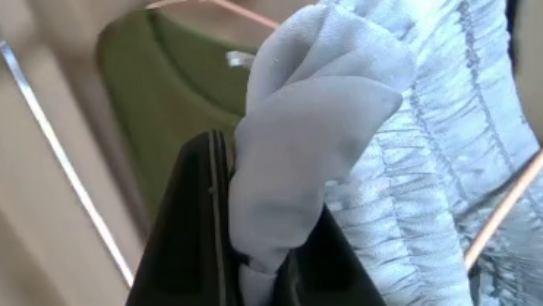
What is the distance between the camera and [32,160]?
1.794 feet

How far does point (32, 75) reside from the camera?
20.17 inches

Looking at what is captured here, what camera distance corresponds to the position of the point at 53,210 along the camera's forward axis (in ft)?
1.96

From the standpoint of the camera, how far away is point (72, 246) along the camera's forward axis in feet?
2.11

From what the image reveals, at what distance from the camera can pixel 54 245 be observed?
2.077 ft

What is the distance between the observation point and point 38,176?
1.837ft

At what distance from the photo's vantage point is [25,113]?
51.7cm

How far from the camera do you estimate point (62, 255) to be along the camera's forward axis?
64.8 centimetres

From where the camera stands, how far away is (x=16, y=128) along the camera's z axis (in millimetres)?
517
